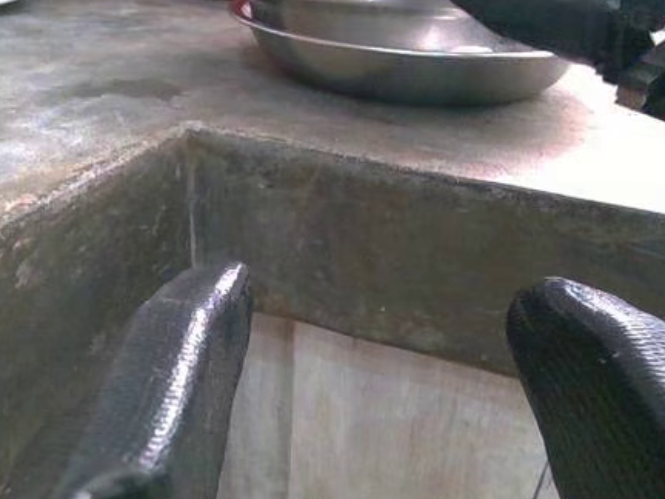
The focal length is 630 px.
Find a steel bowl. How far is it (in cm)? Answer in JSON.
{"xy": [474, 76], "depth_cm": 25.6}
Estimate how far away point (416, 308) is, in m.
0.24
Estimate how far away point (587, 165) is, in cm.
22.7
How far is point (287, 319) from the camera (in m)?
0.27
